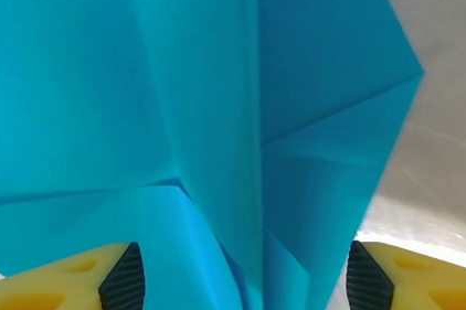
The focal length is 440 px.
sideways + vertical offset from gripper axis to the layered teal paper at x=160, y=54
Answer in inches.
0.9 in left, then 1.2 in up

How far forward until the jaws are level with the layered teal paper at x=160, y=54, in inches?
approximately 1.8 in

